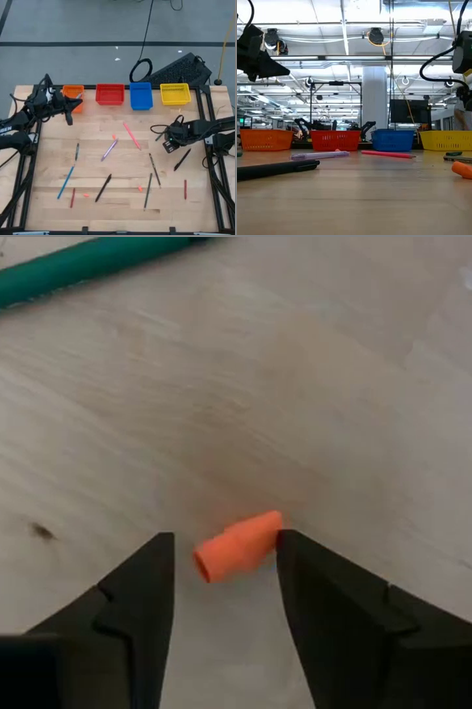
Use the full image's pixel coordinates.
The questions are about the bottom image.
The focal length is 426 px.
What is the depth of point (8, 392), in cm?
10.7
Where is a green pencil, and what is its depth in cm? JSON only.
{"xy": [25, 286], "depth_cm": 9.8}
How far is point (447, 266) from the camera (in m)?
0.100
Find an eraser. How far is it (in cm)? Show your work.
Position in the image: (238, 548)
Edges: (197, 563), (279, 533)
Apparent size = √((279 − 197)² + (563 − 533)²) = 87 px
Physical size ≈ 2.2 cm
Distance = focal length × physical size ÷ apparent size = 426 × 2.2 ÷ 87 = 10.8 cm
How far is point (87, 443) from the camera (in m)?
0.108
